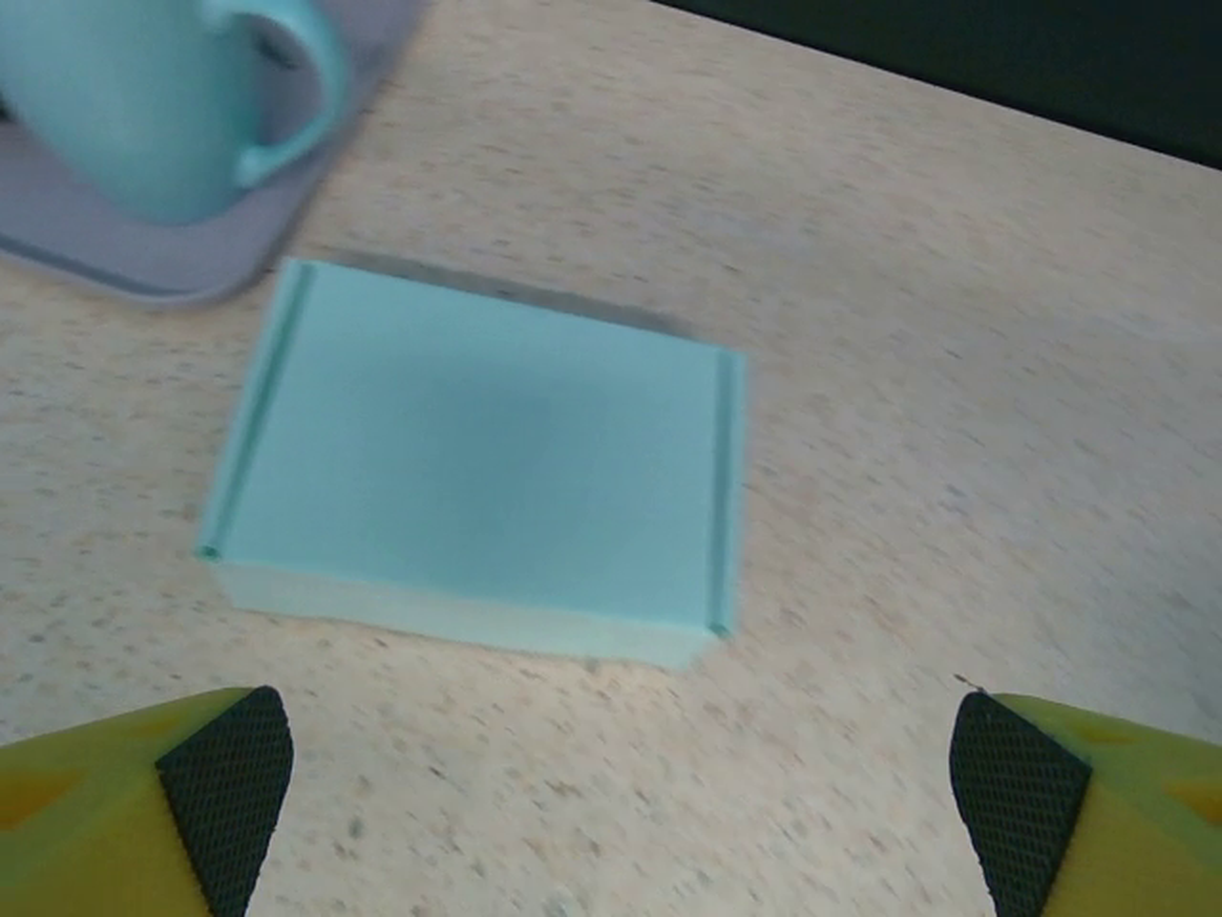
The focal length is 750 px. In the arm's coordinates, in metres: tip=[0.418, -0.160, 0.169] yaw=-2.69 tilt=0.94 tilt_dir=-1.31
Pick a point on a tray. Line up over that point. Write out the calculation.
Tray: pixel (182, 258)
Where the gripper would land: (497, 776)
Error right in the picture: about -0.130 m
Error up in the picture: about 0.173 m
Picture right, in the arm's axes = (cos(yaw), sin(yaw)) = (cos(-2.69), sin(-2.69)) = (-0.900, -0.436)
Picture up, in the arm's axes = (-sin(yaw), cos(yaw)) = (0.436, -0.900)
Move = error right * picture right + error up * picture up = -0.130 * (-0.900, -0.436) + 0.173 * (0.436, -0.900) = (0.192, -0.099) m
New position = tip + move = (0.418, -0.160) + (0.192, -0.099) = (0.610, -0.259) m
Distance to move = sqrt(0.192^2 + (-0.099)^2) = 0.216 m
Lined up already (within 0.02 m)? 0.216 >= 0.02, so no
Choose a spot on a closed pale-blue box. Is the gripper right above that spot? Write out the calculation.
Closed pale-blue box: pixel (478, 467)
Where the gripper would land: (497, 776)
Error right in the picture: about -0.017 m
Error up in the picture: about 0.085 m
Picture right, in the arm's axes = (cos(yaw), sin(yaw)) = (cos(-2.69), sin(-2.69)) = (-0.900, -0.436)
Picture up, in the arm's axes = (-sin(yaw), cos(yaw)) = (0.436, -0.900)
Move = error right * picture right + error up * picture up = -0.017 * (-0.900, -0.436) + 0.085 * (0.436, -0.900) = (0.052, -0.069) m
New position = tip + move = (0.418, -0.160) + (0.052, -0.069) = (0.470, -0.229) m
Distance to move = sqrt(0.052^2 + (-0.069)^2) = 0.086 m
Lined up (within 0.02 m)? 0.086 >= 0.02, so no
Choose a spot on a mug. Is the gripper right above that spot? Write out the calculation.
Mug: pixel (163, 94)
Where the gripper would land: (497, 776)
Error right in the picture: about -0.120 m
Error up in the picture: about 0.183 m
Picture right, in the arm's axes = (cos(yaw), sin(yaw)) = (cos(-2.69), sin(-2.69)) = (-0.900, -0.436)
Picture up, in the arm's axes = (-sin(yaw), cos(yaw)) = (0.436, -0.900)
Move = error right * picture right + error up * picture up = -0.120 * (-0.900, -0.436) + 0.183 * (0.436, -0.900) = (0.188, -0.112) m
New position = tip + move = (0.418, -0.160) + (0.188, -0.112) = (0.606, -0.272) m
Distance to move = sqrt(0.188^2 + (-0.112)^2) = 0.219 m
Lined up (within 0.02 m)? 0.219 >= 0.02, so no
